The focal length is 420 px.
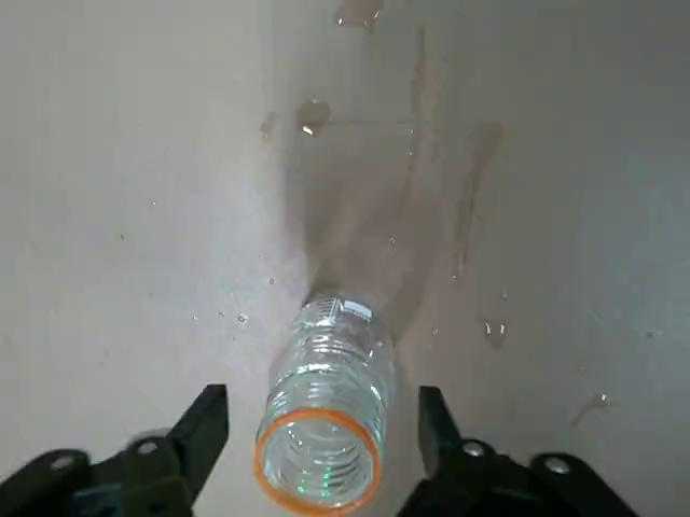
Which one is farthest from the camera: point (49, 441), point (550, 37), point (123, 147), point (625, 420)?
point (49, 441)

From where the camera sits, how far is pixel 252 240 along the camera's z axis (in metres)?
0.220

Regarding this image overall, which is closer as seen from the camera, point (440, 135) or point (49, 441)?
point (440, 135)

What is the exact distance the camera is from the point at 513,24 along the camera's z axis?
0.607 feet

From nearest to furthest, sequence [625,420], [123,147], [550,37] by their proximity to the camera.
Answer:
[550,37]
[123,147]
[625,420]

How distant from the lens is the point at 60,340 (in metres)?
0.245

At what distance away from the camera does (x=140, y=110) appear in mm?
206

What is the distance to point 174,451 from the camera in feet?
0.345

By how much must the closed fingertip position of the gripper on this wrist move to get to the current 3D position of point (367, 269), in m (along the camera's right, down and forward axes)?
(0.019, -0.048, 0.064)

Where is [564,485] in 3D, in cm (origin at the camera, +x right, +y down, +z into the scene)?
(4.6, 4.7, 8.8)

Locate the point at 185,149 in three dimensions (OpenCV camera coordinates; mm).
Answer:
(-81, -58, 210)

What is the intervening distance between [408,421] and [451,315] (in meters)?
0.071

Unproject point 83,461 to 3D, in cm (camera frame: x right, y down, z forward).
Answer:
(-6.3, 4.8, 10.0)

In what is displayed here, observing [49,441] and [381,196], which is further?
[49,441]

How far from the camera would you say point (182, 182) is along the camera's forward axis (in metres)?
0.215

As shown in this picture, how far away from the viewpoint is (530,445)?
243 mm

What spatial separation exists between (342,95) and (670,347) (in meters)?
0.216

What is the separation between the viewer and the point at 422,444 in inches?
5.28

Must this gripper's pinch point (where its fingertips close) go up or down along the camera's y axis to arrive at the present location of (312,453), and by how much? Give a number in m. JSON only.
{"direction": "down", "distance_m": 0.019}

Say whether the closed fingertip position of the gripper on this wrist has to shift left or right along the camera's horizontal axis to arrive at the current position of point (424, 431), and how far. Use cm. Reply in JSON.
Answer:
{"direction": "right", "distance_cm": 3.2}

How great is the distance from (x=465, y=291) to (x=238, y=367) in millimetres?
135

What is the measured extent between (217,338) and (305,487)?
0.112 metres

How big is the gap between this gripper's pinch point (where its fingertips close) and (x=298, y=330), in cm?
7.2

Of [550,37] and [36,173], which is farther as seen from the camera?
[36,173]

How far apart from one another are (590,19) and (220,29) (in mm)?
167

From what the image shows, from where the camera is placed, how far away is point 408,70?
193mm

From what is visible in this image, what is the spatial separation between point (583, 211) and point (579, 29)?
8.2cm
